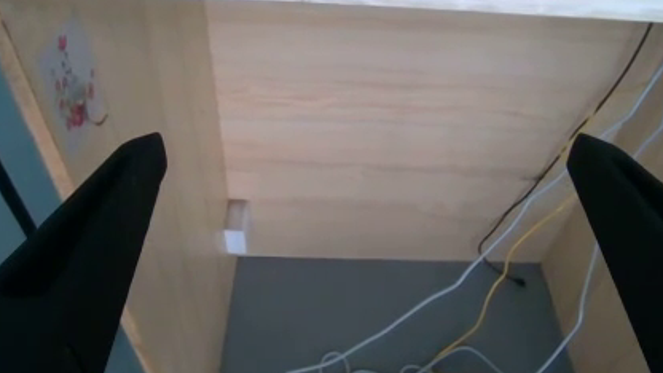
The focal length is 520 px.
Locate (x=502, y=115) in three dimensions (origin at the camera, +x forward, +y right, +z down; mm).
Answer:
(974, 320, -131)

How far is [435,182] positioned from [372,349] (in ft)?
1.28

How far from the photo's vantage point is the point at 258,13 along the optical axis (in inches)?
32.26

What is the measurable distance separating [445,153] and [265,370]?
1.934 ft

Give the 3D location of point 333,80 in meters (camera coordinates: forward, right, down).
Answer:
(0.917, 0.006, -0.184)

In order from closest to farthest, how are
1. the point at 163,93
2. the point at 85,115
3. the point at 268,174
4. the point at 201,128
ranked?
the point at 85,115
the point at 163,93
the point at 201,128
the point at 268,174

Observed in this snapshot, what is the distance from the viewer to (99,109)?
0.42m

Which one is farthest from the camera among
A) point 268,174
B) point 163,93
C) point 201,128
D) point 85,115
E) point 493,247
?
point 493,247

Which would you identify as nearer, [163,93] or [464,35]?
[163,93]

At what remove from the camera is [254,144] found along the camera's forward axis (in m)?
1.02

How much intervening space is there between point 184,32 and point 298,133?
35.7cm

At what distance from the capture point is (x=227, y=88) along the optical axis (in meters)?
0.92

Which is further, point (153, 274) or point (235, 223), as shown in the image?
point (235, 223)

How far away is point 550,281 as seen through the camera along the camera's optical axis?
1253 millimetres

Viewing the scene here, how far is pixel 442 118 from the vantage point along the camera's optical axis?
3.218 ft

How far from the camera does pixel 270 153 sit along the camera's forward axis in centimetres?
104.2

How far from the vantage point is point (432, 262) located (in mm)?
1299

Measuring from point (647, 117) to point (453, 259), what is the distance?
558mm

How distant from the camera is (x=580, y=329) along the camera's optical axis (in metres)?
1.13

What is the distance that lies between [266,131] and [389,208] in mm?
338

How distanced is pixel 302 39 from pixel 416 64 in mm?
200

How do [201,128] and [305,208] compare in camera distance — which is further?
[305,208]

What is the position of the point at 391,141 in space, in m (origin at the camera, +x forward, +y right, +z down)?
(1.021, 0.117, -0.087)
